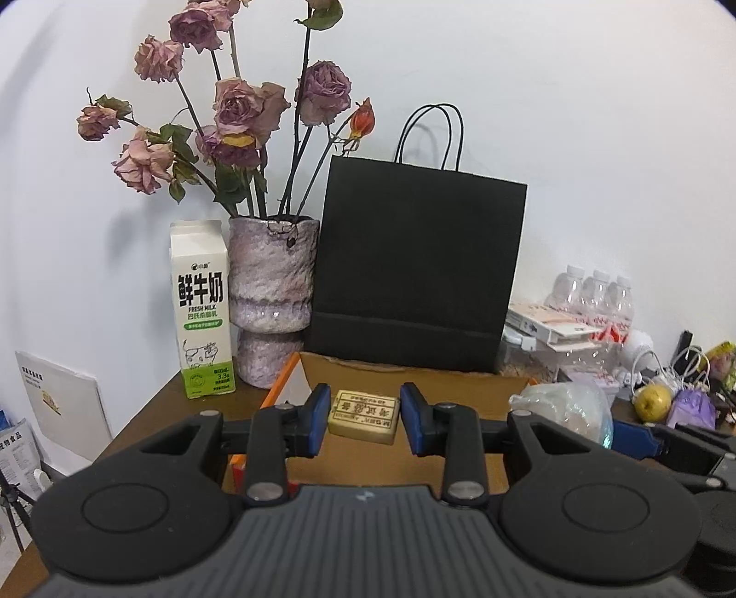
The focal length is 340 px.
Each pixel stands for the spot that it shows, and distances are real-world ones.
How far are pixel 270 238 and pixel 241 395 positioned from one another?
22.0 centimetres

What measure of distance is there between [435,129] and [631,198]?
39.8cm

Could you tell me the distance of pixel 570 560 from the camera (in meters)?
0.036

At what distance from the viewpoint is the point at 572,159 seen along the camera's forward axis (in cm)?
46.9

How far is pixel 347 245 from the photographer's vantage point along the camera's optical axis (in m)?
0.420

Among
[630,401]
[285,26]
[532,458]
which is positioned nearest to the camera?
[532,458]

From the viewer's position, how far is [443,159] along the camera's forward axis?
0.485 m

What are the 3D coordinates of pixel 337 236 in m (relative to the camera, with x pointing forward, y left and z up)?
(0.417, 0.035, 0.086)

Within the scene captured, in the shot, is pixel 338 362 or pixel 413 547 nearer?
pixel 413 547

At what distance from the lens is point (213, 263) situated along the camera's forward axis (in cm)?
38.9

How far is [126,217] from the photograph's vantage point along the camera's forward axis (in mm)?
519

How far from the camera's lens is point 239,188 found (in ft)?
1.294

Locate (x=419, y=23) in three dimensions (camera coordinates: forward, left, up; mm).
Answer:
(414, -87, 462)

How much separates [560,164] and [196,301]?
589 millimetres

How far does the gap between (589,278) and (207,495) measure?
64.1 centimetres

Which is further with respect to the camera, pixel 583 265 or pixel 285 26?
pixel 583 265

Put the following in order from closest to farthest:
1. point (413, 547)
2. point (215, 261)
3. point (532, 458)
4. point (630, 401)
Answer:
point (413, 547) → point (532, 458) → point (215, 261) → point (630, 401)

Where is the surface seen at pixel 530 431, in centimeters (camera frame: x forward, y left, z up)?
(8.3, -4.5, -3.5)

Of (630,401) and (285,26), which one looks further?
(630,401)

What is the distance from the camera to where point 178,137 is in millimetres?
355

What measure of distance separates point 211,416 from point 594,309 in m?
0.619

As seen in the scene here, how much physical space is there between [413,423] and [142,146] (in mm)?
362

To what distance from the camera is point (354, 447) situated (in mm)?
377
